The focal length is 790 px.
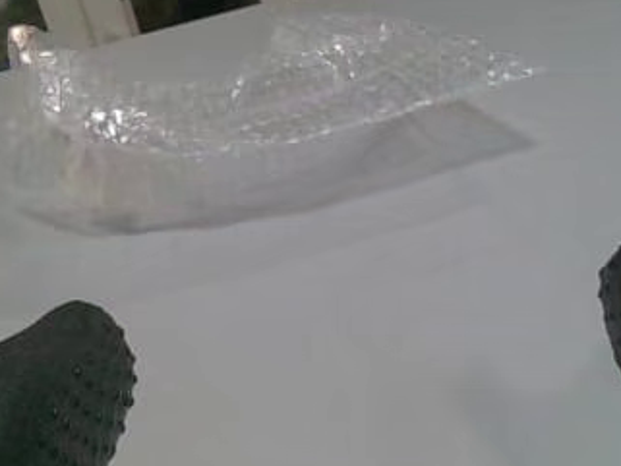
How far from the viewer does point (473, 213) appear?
260 mm

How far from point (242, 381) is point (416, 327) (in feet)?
0.163

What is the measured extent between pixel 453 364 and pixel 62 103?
170 millimetres

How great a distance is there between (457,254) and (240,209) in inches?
3.38

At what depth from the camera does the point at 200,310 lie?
0.242m

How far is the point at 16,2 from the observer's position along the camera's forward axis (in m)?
1.085

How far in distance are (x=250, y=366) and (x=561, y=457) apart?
0.085 m

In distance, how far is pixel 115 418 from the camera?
0.094m

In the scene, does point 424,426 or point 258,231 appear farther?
point 258,231

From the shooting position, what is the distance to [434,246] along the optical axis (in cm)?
24.8

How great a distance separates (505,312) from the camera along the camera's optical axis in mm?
213

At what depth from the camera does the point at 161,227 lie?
11.33 inches

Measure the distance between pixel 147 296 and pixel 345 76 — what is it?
137 millimetres

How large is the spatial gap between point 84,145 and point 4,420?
9.09 inches

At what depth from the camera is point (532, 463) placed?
0.553ft

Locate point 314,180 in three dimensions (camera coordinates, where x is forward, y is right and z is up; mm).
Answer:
(296, 1, 19)

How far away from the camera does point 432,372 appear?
198 mm

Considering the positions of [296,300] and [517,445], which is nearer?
[517,445]

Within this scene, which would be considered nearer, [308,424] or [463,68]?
[308,424]

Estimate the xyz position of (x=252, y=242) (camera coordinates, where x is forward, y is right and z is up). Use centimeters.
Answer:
(26.9, -2.0, -0.4)

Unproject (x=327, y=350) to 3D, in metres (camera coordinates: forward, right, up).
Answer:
(0.214, 0.005, -0.032)
